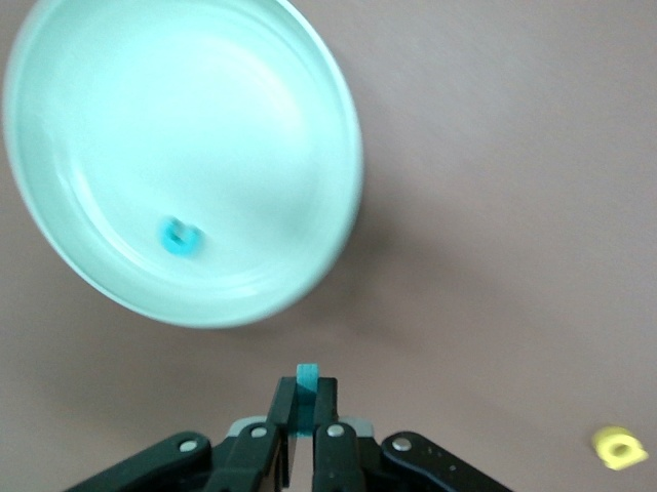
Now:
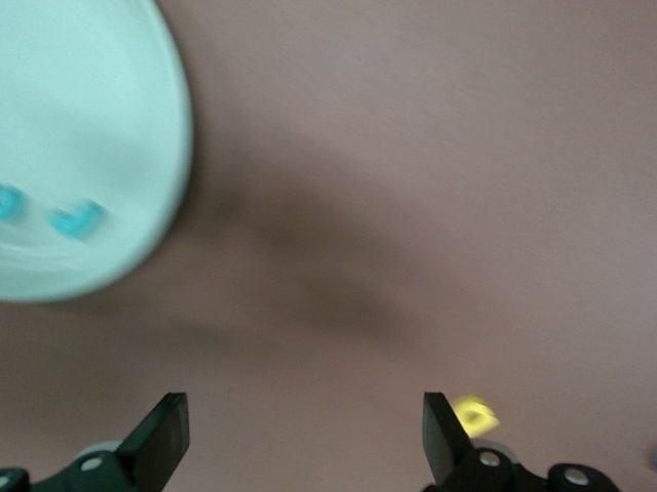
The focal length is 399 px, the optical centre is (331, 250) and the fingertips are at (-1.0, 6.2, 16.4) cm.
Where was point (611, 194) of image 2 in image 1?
out of view
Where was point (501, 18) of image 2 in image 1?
out of view
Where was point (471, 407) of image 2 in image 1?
[621, 440]
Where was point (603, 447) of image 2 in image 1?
out of view
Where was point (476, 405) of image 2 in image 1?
[626, 437]
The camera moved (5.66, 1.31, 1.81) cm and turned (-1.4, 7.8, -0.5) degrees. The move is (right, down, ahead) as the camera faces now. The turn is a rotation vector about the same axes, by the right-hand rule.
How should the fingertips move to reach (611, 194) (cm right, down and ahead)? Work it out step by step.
Match in image 1: out of view, so can't triangulate
Depth by eye ≈ 22.9 cm
Right of the camera ≈ 16.2 cm
Down from the camera ≈ -3.3 cm
From the fingertips = (right, down, depth) - fingertips = (16.2, -3.3, 22.9) - (-1.0, 6.2, 16.4) = (17.2, -9.5, 6.5) cm
If I closed now, would that point be between the fingertips? no
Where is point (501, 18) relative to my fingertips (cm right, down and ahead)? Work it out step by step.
Match in image 1: out of view, so can't triangulate
Depth by eye ≈ 20.0 cm
Right of the camera ≈ 8.6 cm
Down from the camera ≈ -11.8 cm
From the fingertips = (right, down, depth) - fingertips = (8.6, -11.8, 20.0) - (-1.0, 6.2, 16.4) = (9.6, -18.0, 3.6) cm
If I closed now, would that point be between the fingertips? no
